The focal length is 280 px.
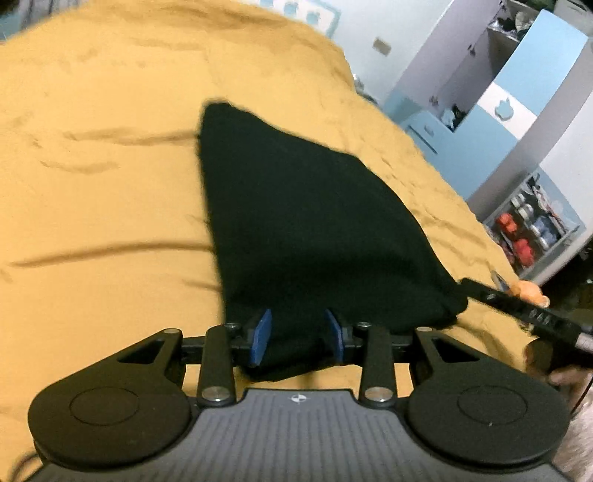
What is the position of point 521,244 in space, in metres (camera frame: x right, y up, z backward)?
(1.464, -0.023, -1.363)

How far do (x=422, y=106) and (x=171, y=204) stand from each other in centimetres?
207.6

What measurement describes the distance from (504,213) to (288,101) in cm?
164.4

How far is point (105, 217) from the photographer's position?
194 mm

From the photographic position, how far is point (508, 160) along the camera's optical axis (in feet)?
4.06

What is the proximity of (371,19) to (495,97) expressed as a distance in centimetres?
108.2

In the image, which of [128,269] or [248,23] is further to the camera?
[248,23]

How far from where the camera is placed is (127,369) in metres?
0.06

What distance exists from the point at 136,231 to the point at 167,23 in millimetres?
1393

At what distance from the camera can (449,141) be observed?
1.55 metres

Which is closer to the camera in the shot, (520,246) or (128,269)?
(128,269)

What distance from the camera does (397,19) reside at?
150.3cm

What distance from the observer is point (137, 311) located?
16.7cm

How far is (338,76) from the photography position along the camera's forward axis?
1390mm

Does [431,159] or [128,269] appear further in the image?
[431,159]

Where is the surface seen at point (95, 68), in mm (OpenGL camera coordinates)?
(-466, 396, -403)

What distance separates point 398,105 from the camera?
1972 millimetres

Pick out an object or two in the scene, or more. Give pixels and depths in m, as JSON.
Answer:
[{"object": "single yellow cover", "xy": [100, 208], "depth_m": 0.198}]
